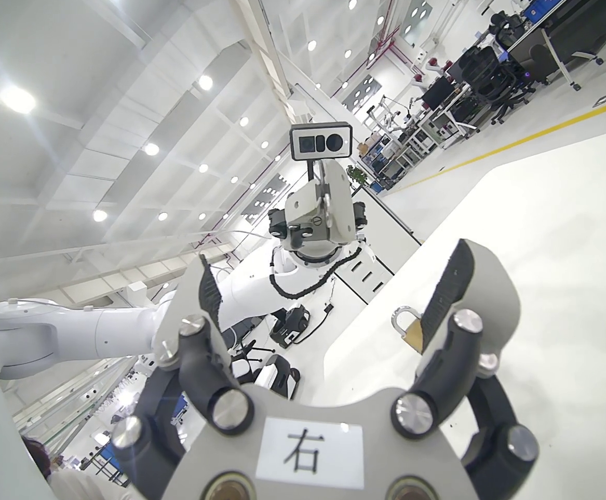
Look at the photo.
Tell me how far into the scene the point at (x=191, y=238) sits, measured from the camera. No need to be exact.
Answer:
approximately 674 centimetres
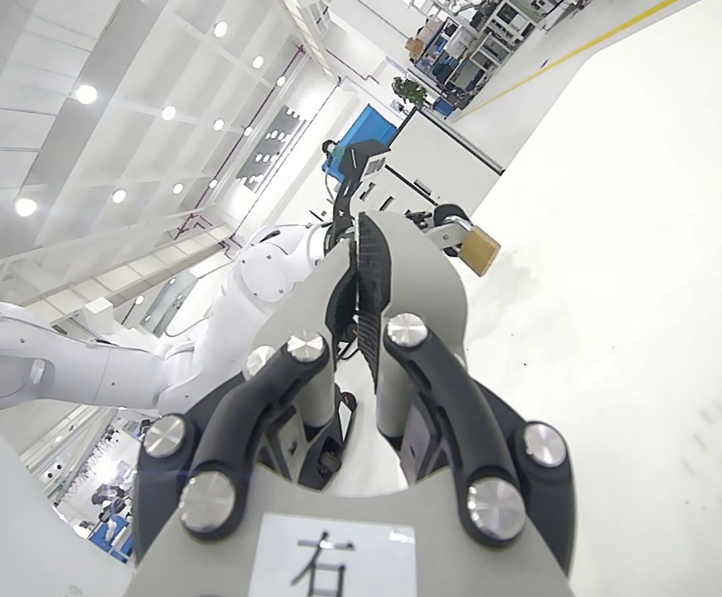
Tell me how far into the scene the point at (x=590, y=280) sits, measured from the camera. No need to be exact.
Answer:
approximately 32 centimetres
